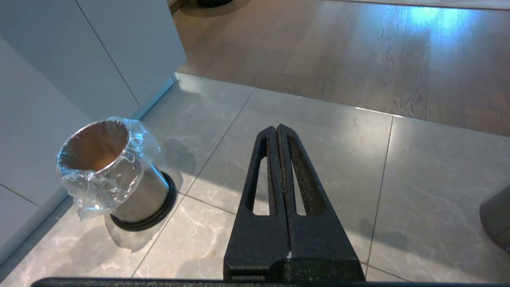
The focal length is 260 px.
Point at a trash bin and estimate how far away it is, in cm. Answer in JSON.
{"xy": [114, 180], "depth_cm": 60.6}
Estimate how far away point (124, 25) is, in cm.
86.0
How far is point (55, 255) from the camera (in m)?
0.769
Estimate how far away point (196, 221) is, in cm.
79.0
